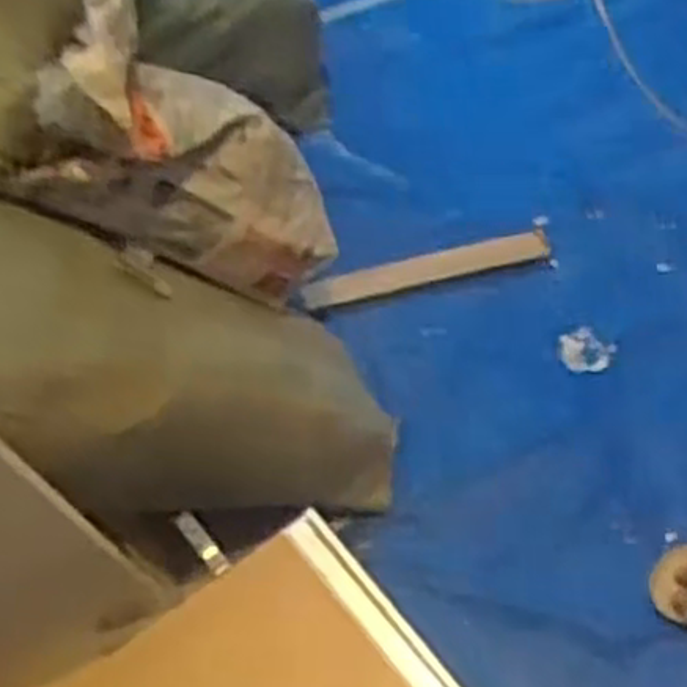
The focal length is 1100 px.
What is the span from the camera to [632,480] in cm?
143.4

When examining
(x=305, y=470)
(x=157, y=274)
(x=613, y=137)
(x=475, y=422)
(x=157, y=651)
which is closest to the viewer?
(x=157, y=651)

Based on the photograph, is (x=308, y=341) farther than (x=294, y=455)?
Yes

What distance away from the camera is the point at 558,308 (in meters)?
1.539

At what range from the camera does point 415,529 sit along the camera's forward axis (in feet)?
4.662

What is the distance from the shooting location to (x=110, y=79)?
38.51 inches

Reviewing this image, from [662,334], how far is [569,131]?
0.360 metres

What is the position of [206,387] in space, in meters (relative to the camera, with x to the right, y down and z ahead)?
(-0.139, 0.046, 1.165)

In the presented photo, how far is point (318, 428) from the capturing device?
131.8cm

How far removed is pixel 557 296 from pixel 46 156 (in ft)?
2.482

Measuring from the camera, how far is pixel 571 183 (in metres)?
1.625

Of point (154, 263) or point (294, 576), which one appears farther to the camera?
point (154, 263)

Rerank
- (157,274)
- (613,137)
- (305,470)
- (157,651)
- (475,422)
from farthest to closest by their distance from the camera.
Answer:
(613,137), (475,422), (305,470), (157,274), (157,651)

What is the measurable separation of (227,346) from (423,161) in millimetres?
592

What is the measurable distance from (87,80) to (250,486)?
51.7 cm

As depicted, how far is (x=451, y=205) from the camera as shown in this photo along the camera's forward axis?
1.646 m

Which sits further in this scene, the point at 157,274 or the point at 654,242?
the point at 654,242

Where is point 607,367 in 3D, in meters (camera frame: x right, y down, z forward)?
(0.366, 0.032, 1.499)

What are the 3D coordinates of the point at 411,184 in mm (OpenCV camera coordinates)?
(104, -240, 1676)

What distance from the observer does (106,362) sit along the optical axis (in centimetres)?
105.6

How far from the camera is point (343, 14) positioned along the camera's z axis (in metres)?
1.841

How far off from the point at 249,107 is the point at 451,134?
53.1 centimetres

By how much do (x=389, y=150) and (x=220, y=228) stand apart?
525mm
